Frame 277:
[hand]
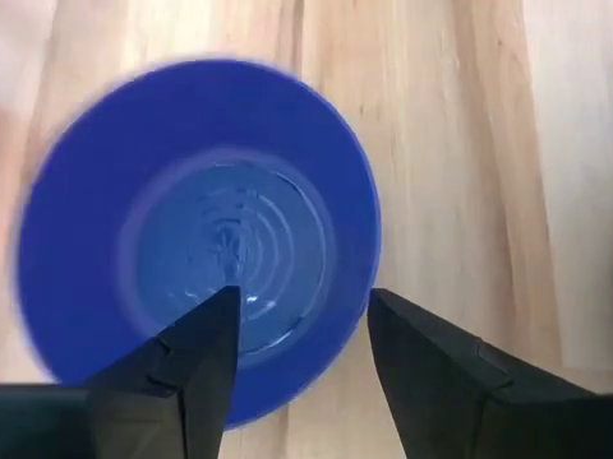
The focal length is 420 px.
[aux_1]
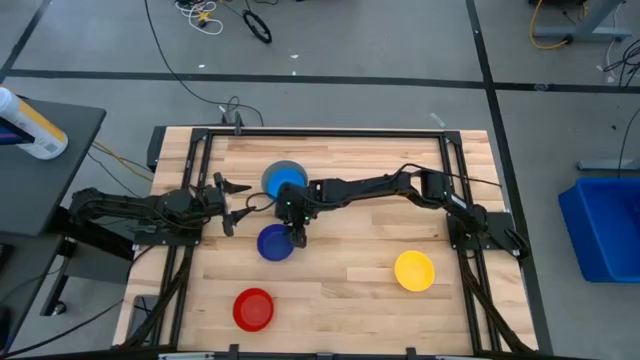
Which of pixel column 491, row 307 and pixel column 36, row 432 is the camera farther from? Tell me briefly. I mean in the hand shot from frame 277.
It would be pixel column 491, row 307.
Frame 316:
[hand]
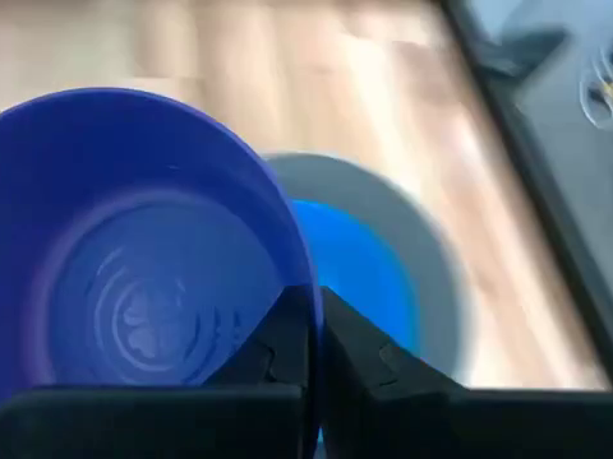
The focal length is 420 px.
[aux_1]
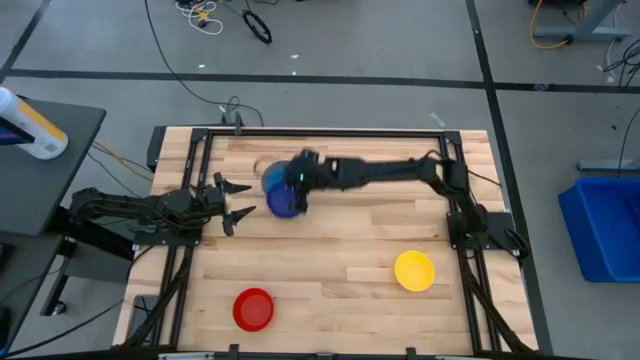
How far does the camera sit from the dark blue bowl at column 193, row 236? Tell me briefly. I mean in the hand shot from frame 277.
Estimated at 163 mm.
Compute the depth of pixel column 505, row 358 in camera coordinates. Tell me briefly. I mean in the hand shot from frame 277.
Looks like 71 mm.
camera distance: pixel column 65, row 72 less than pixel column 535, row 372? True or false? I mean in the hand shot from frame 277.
False
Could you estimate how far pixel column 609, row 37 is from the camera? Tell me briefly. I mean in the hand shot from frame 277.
About 170 mm from the camera.
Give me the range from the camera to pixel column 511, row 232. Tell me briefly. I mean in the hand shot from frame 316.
341 mm or so.
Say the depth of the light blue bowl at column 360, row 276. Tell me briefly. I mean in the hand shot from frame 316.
About 230 mm from the camera.
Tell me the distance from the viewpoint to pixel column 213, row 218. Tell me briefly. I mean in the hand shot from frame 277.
It's roughly 163 mm from the lens.
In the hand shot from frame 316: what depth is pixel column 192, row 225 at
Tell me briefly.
Its depth is about 135 mm.
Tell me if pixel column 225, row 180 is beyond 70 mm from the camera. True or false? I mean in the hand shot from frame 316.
True
